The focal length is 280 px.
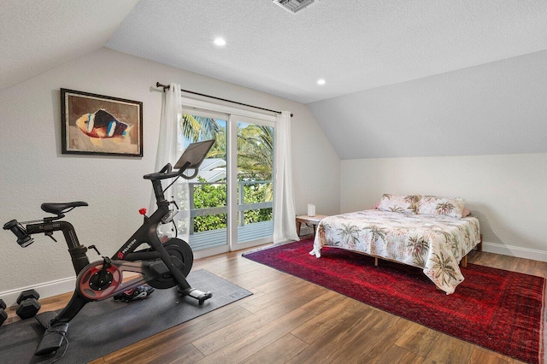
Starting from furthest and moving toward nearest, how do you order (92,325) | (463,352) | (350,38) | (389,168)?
(389,168) → (350,38) → (92,325) → (463,352)

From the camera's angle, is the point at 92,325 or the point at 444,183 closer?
the point at 92,325

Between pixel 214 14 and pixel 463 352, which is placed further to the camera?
pixel 214 14

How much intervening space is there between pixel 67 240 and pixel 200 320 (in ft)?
3.82

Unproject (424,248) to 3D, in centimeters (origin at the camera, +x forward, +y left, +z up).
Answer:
(293, -158, -69)

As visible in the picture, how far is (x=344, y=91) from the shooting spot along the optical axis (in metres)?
4.38

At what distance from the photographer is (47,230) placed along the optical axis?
1996 mm

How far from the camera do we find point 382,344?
1.88 meters

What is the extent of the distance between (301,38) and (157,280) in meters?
2.62

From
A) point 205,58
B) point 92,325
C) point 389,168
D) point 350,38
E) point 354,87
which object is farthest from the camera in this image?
point 389,168

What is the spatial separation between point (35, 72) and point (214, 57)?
1637 mm

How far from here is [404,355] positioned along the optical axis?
177 centimetres

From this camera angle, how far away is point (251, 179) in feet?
14.5

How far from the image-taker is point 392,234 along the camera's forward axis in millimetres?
3205

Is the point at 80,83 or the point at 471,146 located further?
the point at 471,146

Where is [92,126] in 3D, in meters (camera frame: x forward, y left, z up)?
(2.82, 1.82, 0.56)

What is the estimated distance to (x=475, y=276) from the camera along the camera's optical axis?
312 centimetres

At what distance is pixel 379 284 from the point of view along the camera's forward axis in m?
2.88

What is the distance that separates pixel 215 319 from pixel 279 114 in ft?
10.9

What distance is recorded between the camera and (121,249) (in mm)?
2354

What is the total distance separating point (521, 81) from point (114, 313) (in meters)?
4.84

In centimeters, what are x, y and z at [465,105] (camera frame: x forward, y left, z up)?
(379, -260, 104)

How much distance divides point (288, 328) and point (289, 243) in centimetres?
243
